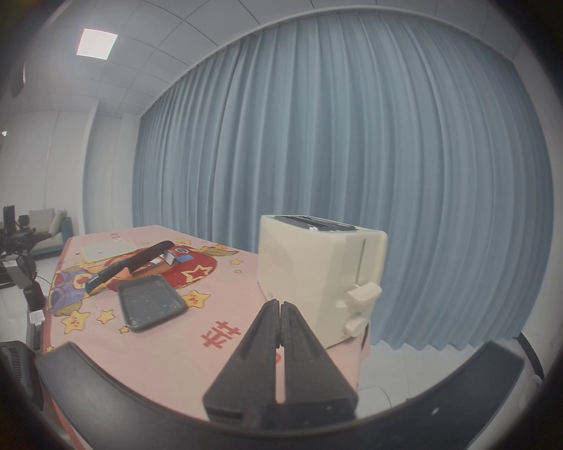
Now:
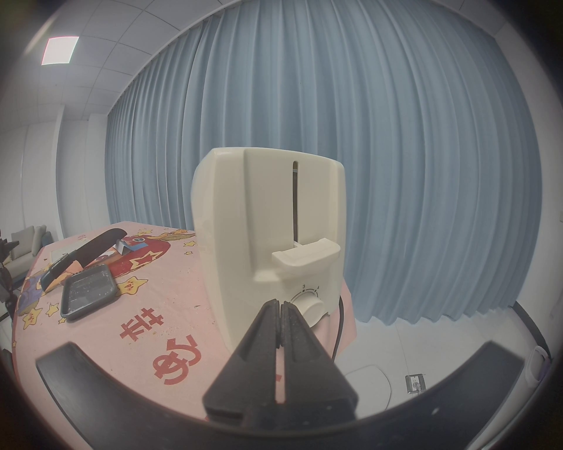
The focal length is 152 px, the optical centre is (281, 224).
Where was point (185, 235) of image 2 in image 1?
[226, 252]
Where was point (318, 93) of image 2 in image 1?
[350, 127]
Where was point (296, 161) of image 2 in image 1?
[365, 238]
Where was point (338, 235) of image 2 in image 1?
[378, 279]
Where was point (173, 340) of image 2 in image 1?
hidden
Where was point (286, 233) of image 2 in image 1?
[351, 279]
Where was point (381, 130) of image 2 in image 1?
[406, 166]
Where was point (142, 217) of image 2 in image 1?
[168, 221]
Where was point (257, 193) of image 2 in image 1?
[347, 261]
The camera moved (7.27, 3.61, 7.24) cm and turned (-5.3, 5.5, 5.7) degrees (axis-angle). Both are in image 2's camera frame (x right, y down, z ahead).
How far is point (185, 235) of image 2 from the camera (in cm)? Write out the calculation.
Same point in image 1: (226, 252)
Lens distortion: too large to triangulate
Estimated depth ≈ 43.6 cm
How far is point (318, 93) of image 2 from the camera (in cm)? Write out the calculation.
Same point in image 1: (350, 127)
Lens distortion: too large to triangulate
Estimated depth ≈ 64.6 cm
